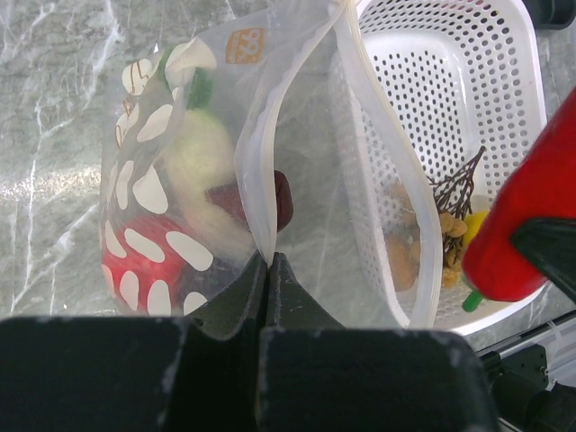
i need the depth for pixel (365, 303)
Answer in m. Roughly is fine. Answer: 0.42 m
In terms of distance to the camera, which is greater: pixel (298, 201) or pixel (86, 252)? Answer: pixel (298, 201)
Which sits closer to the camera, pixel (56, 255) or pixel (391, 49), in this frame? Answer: pixel (56, 255)
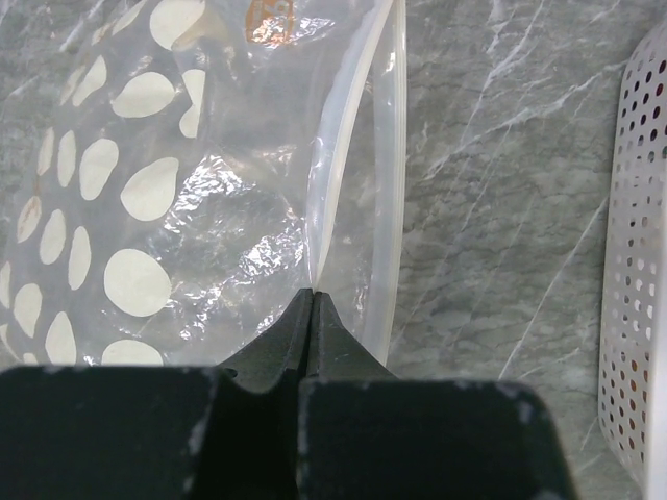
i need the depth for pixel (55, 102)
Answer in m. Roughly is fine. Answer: 0.27 m
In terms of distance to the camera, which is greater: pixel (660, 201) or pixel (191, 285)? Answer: pixel (660, 201)
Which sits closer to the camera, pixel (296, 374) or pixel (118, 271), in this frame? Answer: pixel (296, 374)
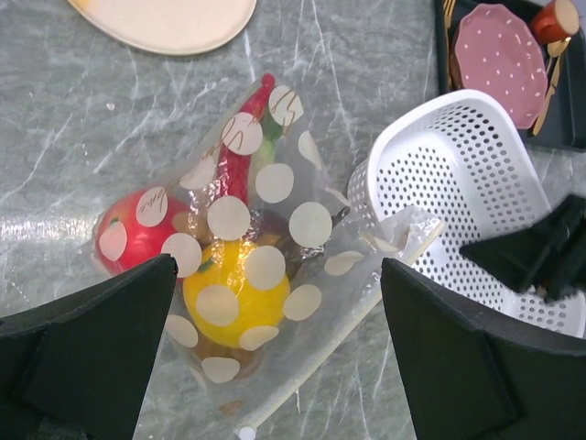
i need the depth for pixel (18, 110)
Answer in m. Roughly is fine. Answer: 0.31 m
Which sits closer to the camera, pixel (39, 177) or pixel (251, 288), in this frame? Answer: pixel (251, 288)
